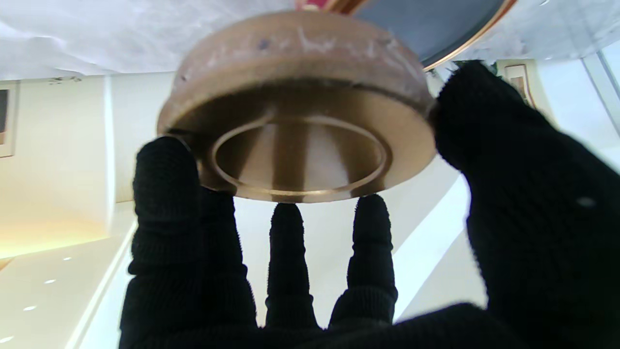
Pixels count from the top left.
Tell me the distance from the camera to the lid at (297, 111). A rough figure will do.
about 0.07 m
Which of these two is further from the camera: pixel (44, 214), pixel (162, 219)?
pixel (44, 214)
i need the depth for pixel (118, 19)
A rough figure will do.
about 0.28 m
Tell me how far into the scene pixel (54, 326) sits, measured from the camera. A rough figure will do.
about 0.28 m
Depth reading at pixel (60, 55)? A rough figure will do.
about 0.31 m
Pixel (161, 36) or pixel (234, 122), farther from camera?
pixel (161, 36)
